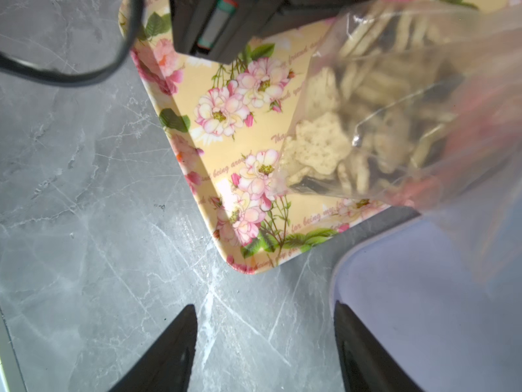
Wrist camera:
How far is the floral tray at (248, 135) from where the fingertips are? 108mm
